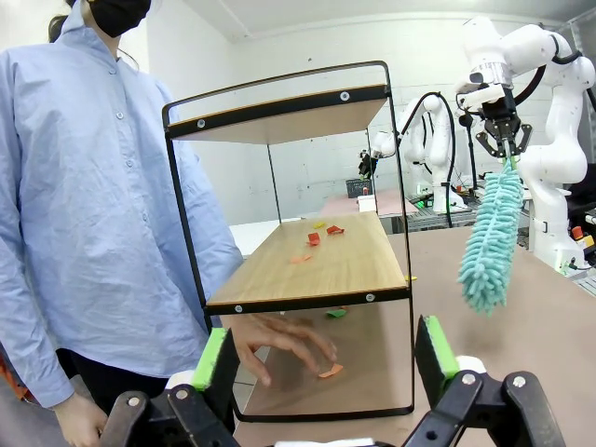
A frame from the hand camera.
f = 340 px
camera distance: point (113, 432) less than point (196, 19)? Yes.
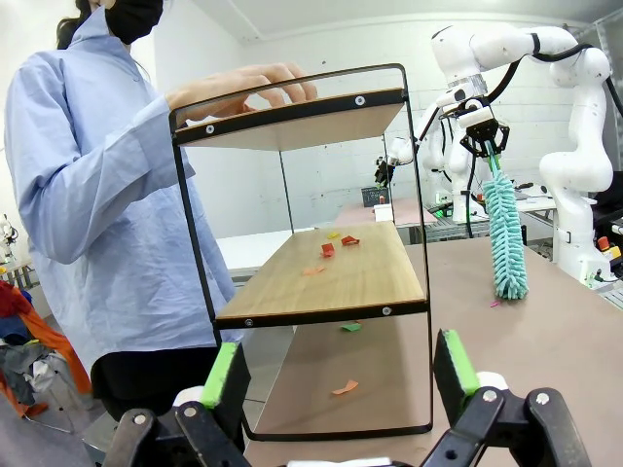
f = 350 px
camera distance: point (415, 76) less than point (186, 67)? No.
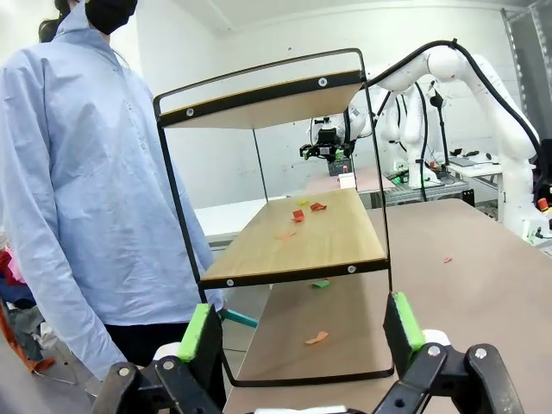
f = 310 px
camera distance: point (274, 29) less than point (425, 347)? No.
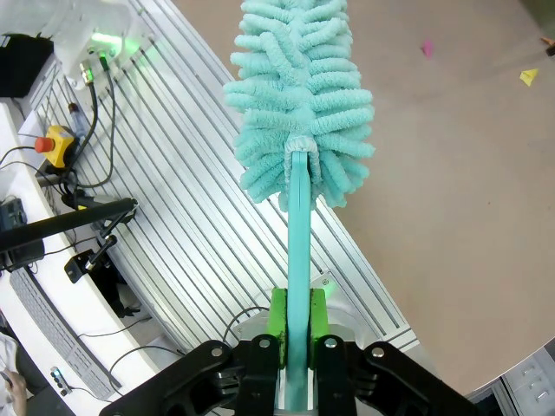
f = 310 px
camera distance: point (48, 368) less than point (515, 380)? Yes.
